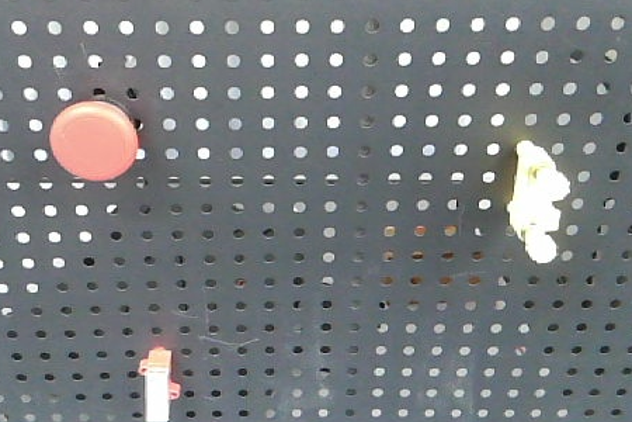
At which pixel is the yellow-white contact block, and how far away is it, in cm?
(540, 184), 30.9 cm
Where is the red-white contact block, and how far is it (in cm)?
(160, 388), 38.3 cm
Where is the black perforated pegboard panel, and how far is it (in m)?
(166, 168), 0.342 m
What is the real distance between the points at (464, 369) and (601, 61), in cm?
19.0
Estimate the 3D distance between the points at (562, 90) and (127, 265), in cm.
23.6
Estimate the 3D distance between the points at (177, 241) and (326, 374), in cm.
12.3
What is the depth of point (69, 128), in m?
0.30
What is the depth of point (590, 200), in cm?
35.7
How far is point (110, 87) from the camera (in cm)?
32.1
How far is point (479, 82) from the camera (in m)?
0.32
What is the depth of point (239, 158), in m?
0.34
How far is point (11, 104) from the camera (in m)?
0.33
